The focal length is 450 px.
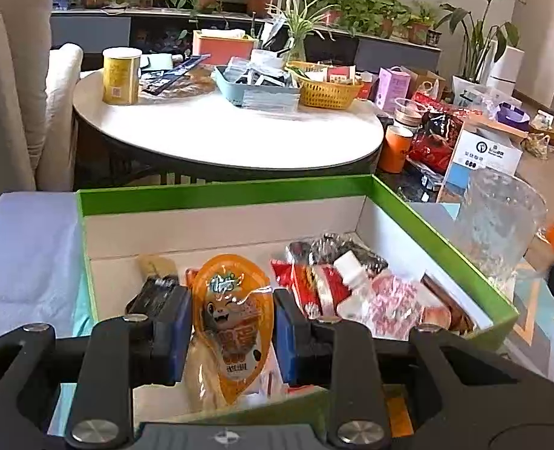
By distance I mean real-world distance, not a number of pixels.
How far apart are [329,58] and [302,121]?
1.76 metres

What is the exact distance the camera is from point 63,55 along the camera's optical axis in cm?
88.4

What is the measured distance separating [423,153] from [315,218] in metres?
0.76

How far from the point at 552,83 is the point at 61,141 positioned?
4182 mm

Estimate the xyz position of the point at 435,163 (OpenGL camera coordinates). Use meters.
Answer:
(0.401, 0.150, -1.086)

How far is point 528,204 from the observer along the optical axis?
1.282 ft

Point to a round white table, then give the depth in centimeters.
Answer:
(227,133), 88.4 centimeters

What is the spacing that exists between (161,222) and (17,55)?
36.6 centimetres

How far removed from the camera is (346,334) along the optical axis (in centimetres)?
9.9

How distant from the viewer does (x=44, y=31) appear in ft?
1.78

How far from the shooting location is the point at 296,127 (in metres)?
0.98

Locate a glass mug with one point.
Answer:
(496,232)

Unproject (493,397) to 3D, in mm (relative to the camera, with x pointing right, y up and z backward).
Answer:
(39, -31, -69)

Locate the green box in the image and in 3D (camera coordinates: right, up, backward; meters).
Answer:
(227, 192), at (-0.041, 0.027, -0.379)

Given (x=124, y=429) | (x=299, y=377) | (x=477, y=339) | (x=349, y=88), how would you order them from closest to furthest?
(x=124, y=429), (x=299, y=377), (x=477, y=339), (x=349, y=88)

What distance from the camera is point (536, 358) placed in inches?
13.95

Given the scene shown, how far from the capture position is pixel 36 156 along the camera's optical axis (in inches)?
27.97

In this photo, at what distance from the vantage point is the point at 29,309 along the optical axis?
0.985 ft

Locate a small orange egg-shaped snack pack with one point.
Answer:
[234, 320]

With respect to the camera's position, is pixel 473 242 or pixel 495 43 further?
pixel 495 43
